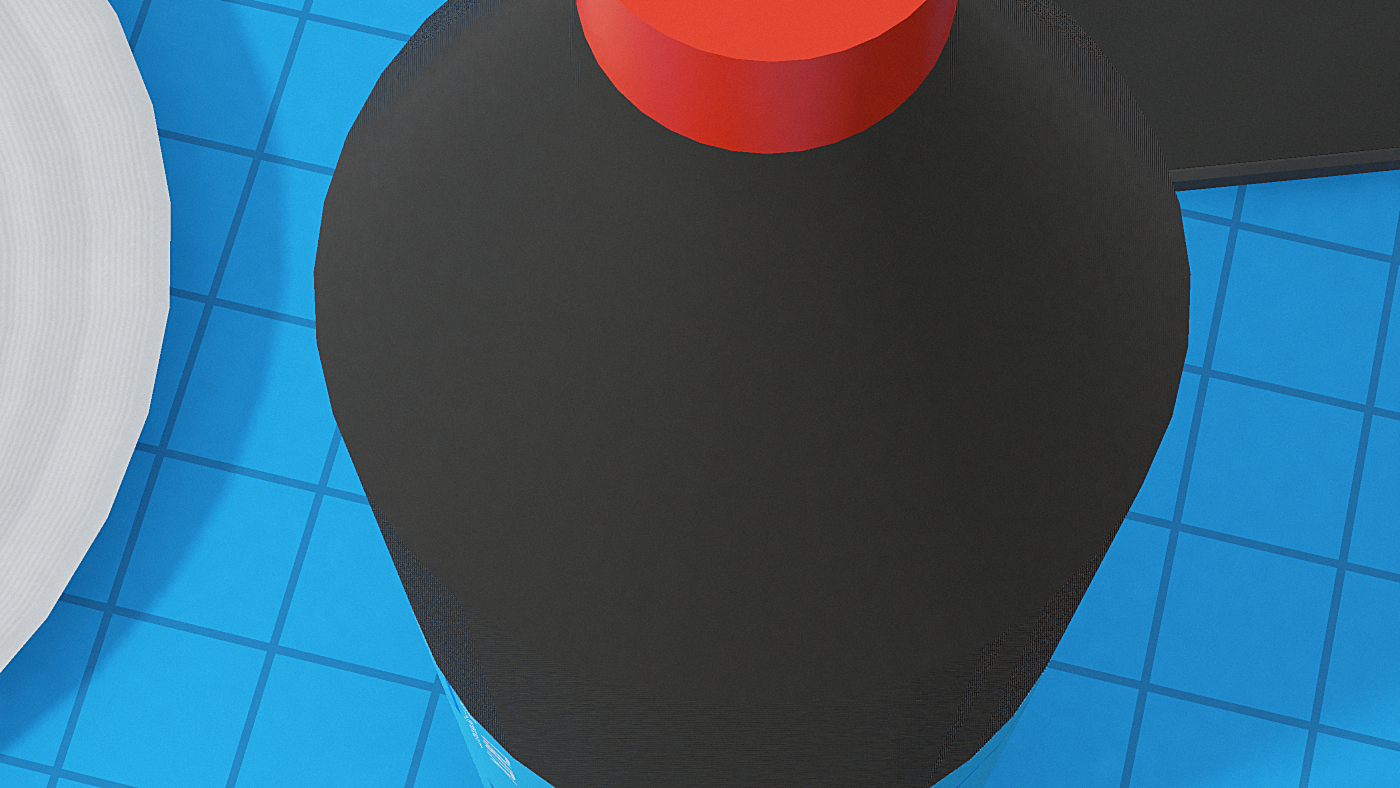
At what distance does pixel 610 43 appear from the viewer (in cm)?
20.1

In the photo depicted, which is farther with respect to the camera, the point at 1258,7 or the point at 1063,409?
the point at 1258,7

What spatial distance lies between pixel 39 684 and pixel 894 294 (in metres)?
0.31

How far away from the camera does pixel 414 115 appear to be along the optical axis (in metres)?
0.25

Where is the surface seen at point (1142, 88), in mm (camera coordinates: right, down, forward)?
(86, -60, 523)

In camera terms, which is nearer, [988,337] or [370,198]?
[988,337]

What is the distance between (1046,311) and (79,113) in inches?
12.34

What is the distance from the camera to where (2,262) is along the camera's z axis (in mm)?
510

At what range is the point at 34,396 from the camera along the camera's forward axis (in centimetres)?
49.7

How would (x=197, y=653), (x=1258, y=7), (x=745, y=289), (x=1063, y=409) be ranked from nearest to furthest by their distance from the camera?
(x=745, y=289) < (x=1063, y=409) < (x=197, y=653) < (x=1258, y=7)

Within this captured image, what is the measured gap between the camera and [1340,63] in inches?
20.66

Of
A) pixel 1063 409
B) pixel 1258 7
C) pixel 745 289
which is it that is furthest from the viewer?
pixel 1258 7

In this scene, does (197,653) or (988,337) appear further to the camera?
(197,653)

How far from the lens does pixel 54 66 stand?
51.4cm

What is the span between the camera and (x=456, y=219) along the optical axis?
23.8 cm

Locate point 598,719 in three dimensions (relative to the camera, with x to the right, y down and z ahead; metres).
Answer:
(-0.010, 0.033, 0.275)

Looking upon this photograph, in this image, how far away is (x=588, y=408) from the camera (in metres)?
0.23

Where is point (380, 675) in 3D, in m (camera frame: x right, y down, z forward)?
(-0.059, 0.052, 0.493)

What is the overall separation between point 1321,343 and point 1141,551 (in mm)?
55

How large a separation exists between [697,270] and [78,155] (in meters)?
0.32

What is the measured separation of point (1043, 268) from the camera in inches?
9.32

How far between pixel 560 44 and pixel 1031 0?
5.7 cm

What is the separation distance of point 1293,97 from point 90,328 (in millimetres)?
234
